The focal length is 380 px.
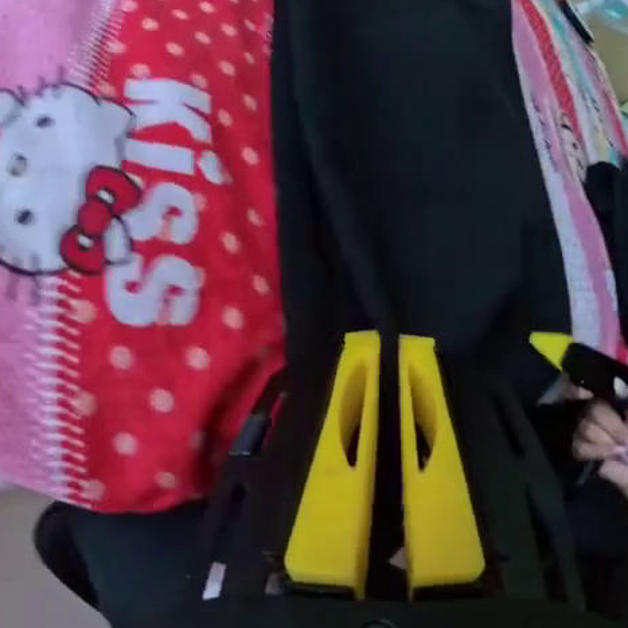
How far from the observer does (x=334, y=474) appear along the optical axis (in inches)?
2.96

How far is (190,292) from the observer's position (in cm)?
14.4

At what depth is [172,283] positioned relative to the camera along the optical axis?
5.53 inches

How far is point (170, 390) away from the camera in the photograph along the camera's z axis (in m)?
0.135

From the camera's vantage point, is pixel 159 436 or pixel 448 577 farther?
pixel 159 436

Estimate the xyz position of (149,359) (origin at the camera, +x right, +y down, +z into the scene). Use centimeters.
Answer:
(-6.0, 1.5, 13.2)

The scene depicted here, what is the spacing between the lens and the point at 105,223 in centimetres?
12.9

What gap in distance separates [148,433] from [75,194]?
89 mm

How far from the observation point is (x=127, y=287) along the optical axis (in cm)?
13.1

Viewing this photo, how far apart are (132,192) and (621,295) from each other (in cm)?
63.6

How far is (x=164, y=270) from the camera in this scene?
0.457ft

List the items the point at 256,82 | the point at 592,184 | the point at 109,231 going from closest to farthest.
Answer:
the point at 109,231 → the point at 256,82 → the point at 592,184

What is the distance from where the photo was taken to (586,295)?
0.405 m

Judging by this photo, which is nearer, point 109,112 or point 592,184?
point 109,112

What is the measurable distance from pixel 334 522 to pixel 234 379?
0.301ft

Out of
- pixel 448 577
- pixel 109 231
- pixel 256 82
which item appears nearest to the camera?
pixel 448 577

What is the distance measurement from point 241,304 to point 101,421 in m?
0.069

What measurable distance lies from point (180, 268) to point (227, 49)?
0.123 m

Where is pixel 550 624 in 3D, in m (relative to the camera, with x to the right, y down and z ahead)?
(0.033, 0.046, 0.036)

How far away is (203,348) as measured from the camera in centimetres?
14.4

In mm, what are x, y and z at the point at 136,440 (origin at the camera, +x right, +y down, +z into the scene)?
(-66, 43, 127)

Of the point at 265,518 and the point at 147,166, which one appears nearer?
the point at 265,518

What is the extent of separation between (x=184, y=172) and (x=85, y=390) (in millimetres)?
91
